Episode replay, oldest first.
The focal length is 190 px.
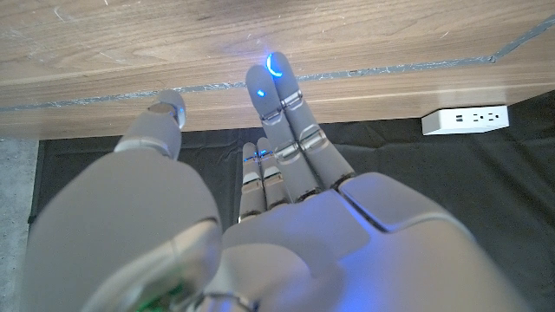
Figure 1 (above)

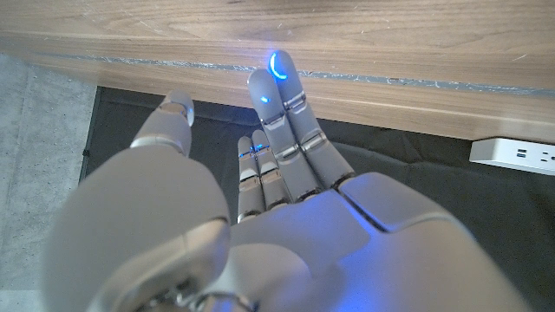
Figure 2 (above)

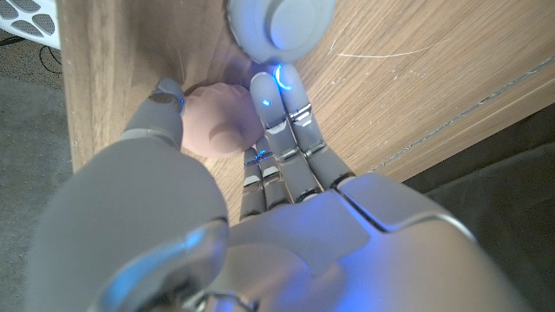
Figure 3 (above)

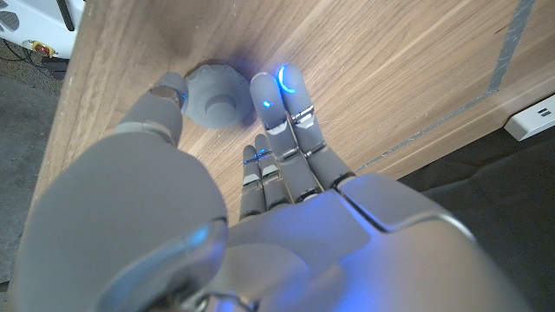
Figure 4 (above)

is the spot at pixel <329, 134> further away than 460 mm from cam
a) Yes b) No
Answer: b) No
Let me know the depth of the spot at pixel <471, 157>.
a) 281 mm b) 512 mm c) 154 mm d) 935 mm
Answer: b) 512 mm
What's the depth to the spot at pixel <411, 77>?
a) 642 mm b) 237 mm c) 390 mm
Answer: b) 237 mm
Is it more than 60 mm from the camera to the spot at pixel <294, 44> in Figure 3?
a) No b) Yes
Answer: b) Yes
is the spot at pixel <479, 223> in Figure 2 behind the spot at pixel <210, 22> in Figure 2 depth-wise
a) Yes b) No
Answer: a) Yes
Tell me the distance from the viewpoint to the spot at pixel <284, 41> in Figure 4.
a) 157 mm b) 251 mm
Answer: a) 157 mm
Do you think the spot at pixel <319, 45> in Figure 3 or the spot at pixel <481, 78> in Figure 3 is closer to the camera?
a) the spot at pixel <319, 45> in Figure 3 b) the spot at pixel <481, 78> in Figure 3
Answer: a) the spot at pixel <319, 45> in Figure 3
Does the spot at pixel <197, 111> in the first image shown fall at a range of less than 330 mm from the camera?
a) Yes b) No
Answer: b) No
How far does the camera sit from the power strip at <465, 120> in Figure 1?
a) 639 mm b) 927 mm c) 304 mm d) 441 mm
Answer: d) 441 mm
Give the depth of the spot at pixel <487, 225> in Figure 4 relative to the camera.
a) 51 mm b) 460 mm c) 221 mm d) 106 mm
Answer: b) 460 mm
